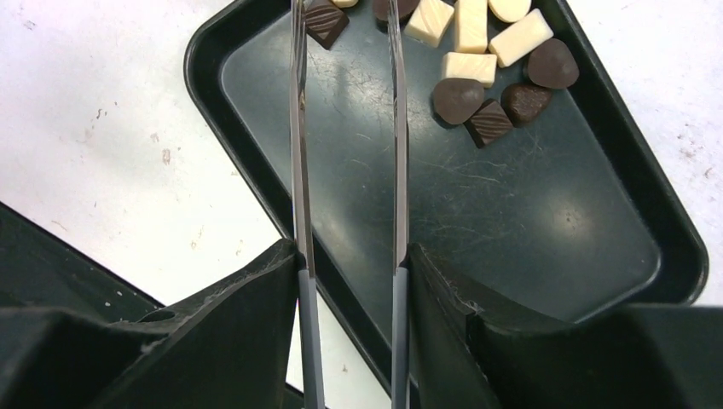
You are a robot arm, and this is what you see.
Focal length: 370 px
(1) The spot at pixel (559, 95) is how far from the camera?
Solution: Estimated at 26.0 cm.
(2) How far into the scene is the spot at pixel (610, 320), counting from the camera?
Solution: It's about 3.5 cm away.
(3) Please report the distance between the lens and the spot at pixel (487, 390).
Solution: Close to 6.1 cm.
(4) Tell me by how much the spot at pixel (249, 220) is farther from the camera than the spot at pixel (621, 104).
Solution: Roughly 5.1 cm.
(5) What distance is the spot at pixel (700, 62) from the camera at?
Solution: I'd estimate 25.3 cm.
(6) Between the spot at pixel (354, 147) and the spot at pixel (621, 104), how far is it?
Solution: Around 17.9 cm, point to point.
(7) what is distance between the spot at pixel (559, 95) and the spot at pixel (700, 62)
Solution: ~9.6 cm
